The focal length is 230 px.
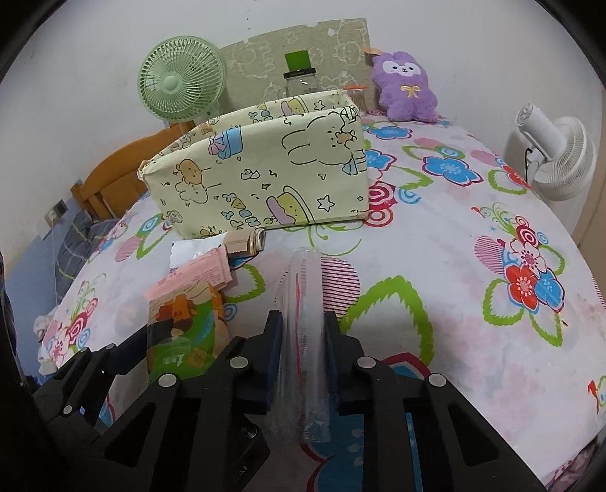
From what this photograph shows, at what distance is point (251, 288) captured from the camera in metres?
0.168

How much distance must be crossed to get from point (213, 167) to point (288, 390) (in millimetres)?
159

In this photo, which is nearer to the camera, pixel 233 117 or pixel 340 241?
pixel 340 241

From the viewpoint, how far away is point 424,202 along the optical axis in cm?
19.5

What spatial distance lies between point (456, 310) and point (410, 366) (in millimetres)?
47

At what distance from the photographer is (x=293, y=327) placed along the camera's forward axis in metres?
0.107

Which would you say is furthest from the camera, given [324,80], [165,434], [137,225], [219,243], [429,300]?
[324,80]

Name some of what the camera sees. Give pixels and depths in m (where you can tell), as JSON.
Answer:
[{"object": "bed", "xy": [473, 340], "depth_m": 0.101}, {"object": "clear plastic pack", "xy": [305, 322]}]

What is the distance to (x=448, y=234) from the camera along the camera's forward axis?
0.160 meters

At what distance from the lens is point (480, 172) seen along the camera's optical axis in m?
0.216

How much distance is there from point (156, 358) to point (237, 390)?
0.083 m

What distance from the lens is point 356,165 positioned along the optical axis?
156 mm

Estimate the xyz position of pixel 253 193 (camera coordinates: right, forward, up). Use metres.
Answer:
(-0.038, 0.180, 0.053)

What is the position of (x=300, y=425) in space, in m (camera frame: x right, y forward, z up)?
(0.000, 0.085, -0.074)

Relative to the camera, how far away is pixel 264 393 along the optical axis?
67 millimetres

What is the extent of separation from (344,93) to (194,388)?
10.21 inches

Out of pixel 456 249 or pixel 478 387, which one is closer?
pixel 478 387

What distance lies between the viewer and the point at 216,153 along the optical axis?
152 mm
